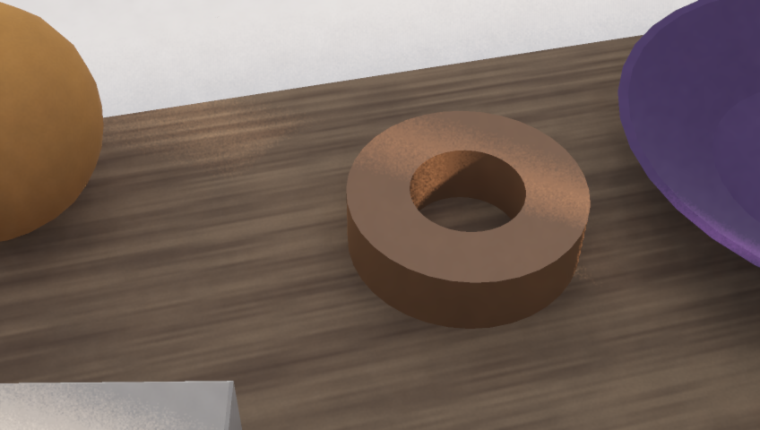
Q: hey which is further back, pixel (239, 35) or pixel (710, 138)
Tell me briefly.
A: In this photo, of pixel (239, 35) and pixel (710, 138), the more distant one is pixel (239, 35).
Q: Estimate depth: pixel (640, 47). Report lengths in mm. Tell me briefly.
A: The distance from the camera to pixel (640, 47) is 313 mm.
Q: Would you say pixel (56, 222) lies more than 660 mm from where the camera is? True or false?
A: False.
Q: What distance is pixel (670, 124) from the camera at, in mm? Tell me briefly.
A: The estimated depth of pixel (670, 124) from the camera is 302 mm.
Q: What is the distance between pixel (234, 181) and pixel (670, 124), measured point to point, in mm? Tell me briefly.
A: As the crow flies, pixel (234, 181) to pixel (670, 124) is 134 mm.
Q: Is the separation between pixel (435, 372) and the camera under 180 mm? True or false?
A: False.
